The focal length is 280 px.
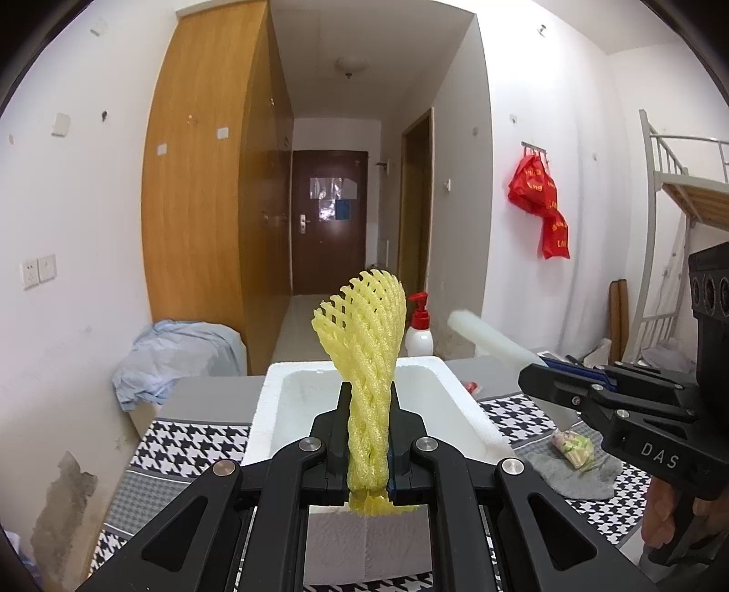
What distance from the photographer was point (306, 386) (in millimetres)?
269

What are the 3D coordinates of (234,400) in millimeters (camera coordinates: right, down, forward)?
(-239, 151, 453)

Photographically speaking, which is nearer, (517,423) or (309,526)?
(309,526)

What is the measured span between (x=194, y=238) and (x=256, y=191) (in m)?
0.555

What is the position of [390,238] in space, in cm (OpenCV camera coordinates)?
(27.5, -91.8, 318.7)

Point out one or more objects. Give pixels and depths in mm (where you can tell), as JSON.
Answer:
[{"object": "houndstooth cloth", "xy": [182, 437], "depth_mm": 342}, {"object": "yellow foam fruit net", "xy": [365, 328]}, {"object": "small pale packet", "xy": [574, 449], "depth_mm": 287}, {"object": "grey sock", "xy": [570, 474], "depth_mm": 269}, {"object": "white foam box", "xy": [269, 410], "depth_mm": 200}]

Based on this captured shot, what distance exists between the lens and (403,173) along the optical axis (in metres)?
2.542

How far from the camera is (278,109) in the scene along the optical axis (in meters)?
1.852

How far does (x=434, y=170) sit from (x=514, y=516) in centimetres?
223.2

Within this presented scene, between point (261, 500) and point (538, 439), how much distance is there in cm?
45.1

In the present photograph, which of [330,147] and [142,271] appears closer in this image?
[142,271]

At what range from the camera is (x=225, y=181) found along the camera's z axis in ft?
3.645

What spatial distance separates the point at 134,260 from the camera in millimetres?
1043

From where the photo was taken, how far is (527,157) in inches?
45.75

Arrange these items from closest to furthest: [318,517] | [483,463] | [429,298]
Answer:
[483,463] < [318,517] < [429,298]

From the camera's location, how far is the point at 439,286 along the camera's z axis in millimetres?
1991

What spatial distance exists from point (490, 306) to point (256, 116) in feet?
5.744

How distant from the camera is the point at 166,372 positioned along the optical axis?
918 mm
